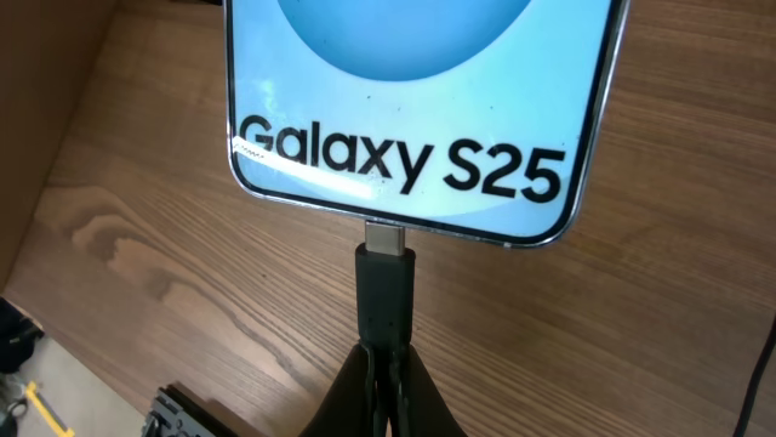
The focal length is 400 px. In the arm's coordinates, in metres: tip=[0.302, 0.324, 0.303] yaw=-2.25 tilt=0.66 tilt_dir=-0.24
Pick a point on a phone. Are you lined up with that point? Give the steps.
Phone: pixel (416, 105)
Where the gripper would land, going straight down: (485, 302)
Gap right in the image ≈ 0.017 m (as if seen from straight overhead; perspective puts the point's pixel left of the landing spot)
Gap up in the image ≈ 0.049 m
Image right, in the arm's axes = (cos(yaw), sin(yaw)) = (cos(-2.25), sin(-2.25)) = (-0.628, -0.778)
Image up, in the arm's axes = (-sin(yaw), cos(yaw)) = (0.778, -0.628)
Move = gap right * image right + gap up * image up = 0.017 * (-0.628, -0.778) + 0.049 * (0.778, -0.628) = (0.027, -0.044) m
New position = tip + move = (0.302, 0.324) + (0.027, -0.044) = (0.329, 0.280) m
Length of the move = sqrt(0.027^2 + (-0.044)^2) = 0.052 m
Lined up (within 0.02 m)? 0.052 >= 0.02, so no
